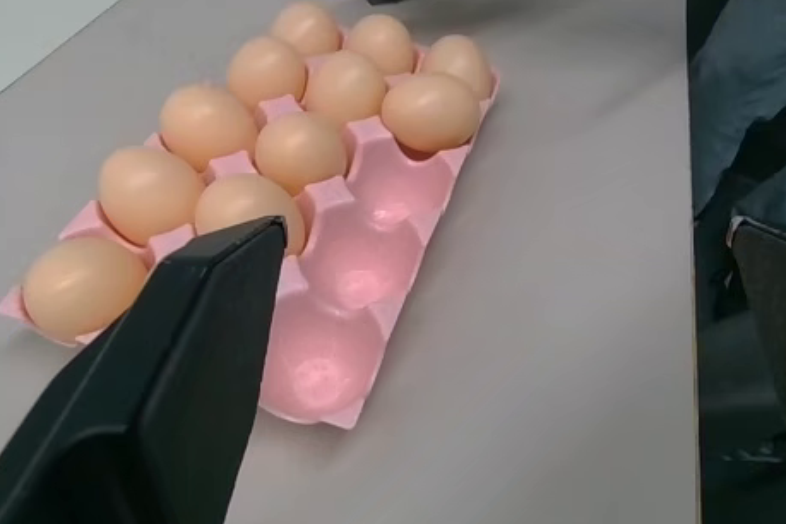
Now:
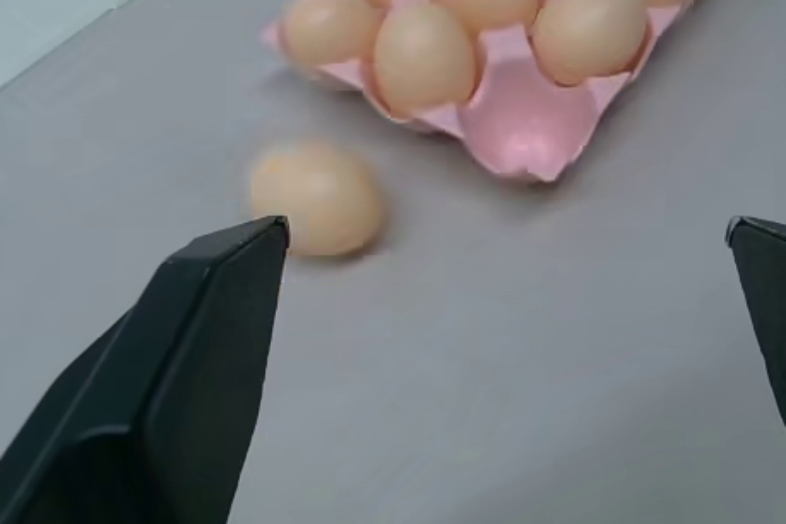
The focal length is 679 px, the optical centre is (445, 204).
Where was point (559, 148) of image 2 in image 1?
[352, 382]
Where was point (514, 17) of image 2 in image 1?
hidden
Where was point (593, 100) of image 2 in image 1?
[377, 325]
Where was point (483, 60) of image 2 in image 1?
hidden
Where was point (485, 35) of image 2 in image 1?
hidden
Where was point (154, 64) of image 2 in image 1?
out of view
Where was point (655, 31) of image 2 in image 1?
[422, 241]
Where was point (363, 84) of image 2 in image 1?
hidden
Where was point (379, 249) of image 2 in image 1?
out of view
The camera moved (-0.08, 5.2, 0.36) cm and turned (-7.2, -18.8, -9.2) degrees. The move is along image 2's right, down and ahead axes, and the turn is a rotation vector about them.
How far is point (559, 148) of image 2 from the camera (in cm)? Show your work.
In image 1: (352, 382)
Lens distortion: small
Without the rotation = (352, 382) rotated by (7.2, 18.8, 9.2) degrees = (556, 294)
Parallax in y = 294 − 148 = 146 px
Pixels from centre = 294 − 204 = 90 px
Depth = (focal length × move down − pixels from centre × move ahead) ÷ parallax = (679 × 5.2 − 90 × 0.36) ÷ 146 = (3530.8 − 32.4) ÷ 146 = 3498.4 ÷ 146 = 24.0 cm
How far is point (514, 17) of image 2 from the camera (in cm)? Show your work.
In image 1: hidden, so can't triangulate
Estimated depth ≈ 26.3 cm
